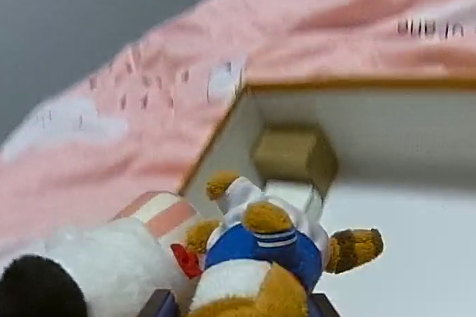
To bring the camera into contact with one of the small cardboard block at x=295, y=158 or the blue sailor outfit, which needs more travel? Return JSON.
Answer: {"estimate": "the small cardboard block"}
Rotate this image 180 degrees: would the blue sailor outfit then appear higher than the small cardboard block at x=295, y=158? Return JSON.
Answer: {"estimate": "yes"}
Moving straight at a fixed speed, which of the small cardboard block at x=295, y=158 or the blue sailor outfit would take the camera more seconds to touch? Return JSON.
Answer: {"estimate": "the small cardboard block"}
